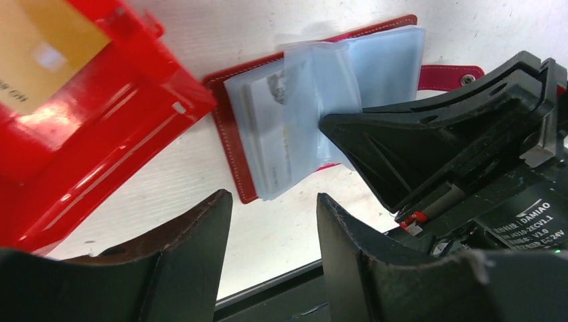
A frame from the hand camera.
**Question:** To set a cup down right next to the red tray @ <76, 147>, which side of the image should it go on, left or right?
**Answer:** Left.

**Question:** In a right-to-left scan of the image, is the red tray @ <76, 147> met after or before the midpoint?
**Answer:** After.

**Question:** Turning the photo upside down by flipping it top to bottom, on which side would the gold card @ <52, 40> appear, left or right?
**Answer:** Left.

